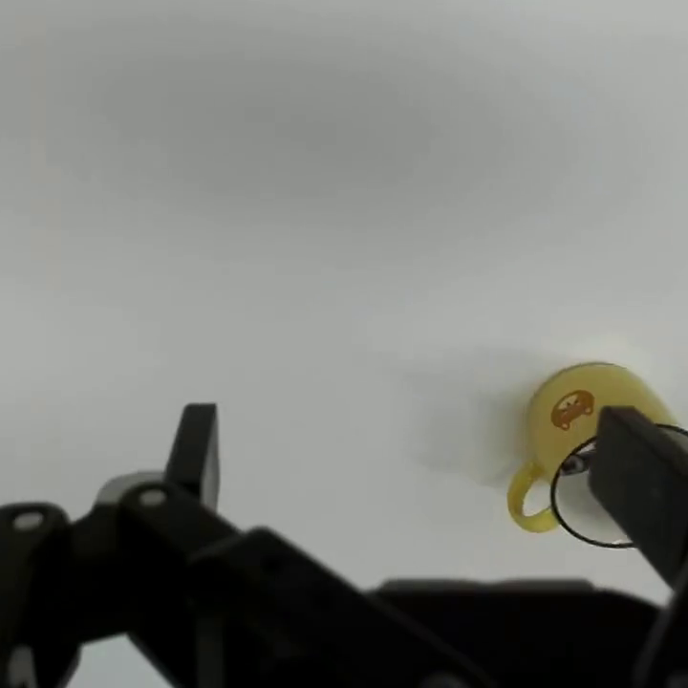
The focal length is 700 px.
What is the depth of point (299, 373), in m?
0.504
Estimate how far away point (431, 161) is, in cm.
42.7
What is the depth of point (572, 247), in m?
0.445
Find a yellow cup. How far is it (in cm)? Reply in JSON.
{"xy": [591, 385], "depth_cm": 45.8}
